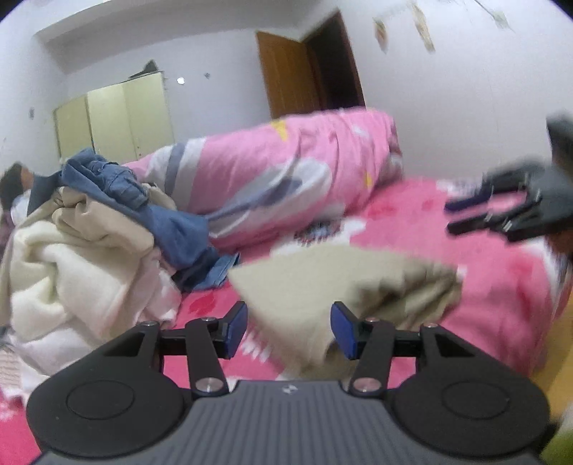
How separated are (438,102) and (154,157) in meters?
1.858

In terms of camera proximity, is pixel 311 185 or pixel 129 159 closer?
pixel 311 185

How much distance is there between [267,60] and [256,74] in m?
0.263

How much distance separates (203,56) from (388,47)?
1849mm

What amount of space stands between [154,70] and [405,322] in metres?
2.568

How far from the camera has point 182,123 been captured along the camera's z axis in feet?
7.633

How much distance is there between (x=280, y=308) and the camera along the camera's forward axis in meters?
0.281

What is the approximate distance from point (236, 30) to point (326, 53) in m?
1.041

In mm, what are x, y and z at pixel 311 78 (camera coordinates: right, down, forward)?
(271, -1889, 2606)

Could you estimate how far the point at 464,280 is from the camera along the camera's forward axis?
0.326 metres

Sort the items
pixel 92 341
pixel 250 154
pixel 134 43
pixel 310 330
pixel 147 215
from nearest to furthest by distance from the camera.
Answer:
1. pixel 310 330
2. pixel 92 341
3. pixel 147 215
4. pixel 250 154
5. pixel 134 43

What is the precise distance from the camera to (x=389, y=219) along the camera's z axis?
646mm

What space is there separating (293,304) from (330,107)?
2.906 m

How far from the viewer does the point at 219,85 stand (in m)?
2.374

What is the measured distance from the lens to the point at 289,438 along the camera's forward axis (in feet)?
0.142

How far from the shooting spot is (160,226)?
423mm

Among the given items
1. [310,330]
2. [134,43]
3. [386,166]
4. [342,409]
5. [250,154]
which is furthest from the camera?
[134,43]

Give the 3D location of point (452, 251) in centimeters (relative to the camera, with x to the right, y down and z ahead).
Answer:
(29.3, 1.2, 41.1)

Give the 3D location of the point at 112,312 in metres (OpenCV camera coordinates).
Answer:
(-0.229, 0.089, 0.288)

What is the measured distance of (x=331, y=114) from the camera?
978 mm

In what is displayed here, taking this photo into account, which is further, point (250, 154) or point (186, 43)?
point (186, 43)

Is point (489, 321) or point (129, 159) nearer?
point (489, 321)

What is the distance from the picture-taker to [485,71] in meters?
1.052
